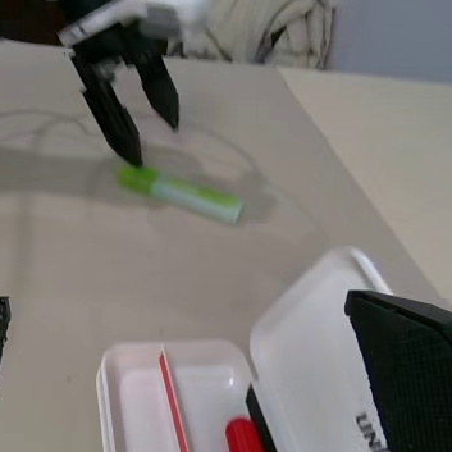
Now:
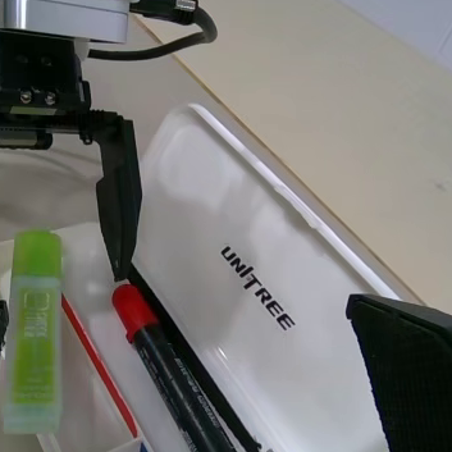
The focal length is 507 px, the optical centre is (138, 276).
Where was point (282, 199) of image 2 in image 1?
hidden
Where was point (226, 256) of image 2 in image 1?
[360, 425]
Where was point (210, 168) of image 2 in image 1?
hidden
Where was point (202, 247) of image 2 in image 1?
[335, 404]
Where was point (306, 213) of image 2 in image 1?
out of view
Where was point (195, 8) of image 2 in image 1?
moved
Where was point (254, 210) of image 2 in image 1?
hidden
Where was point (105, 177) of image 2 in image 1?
moved
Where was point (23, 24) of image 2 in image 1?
moved
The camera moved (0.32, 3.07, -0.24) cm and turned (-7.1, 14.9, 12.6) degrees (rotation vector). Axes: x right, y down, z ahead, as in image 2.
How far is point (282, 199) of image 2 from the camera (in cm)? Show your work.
In image 1: hidden, so can't triangulate
Estimated depth ≈ 23.6 cm
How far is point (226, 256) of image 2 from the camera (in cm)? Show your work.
In image 1: (360, 425)
Lens distortion: small
Corrected for the turn = (360, 425) rotated by (7.1, -14.9, -12.6) degrees = (231, 317)
Disparity in y = 317 - 256 = 61 px
Pixels from centre = 317 - 276 = 41 px
Depth = (focal length × move down - pixels from centre × move ahead) / disparity = (507 × 3.07 - 41 × (-0.24)) / 61 = (1556.49 - (-9.84)) / 61 = 1566.33 / 61 = 25.7 cm
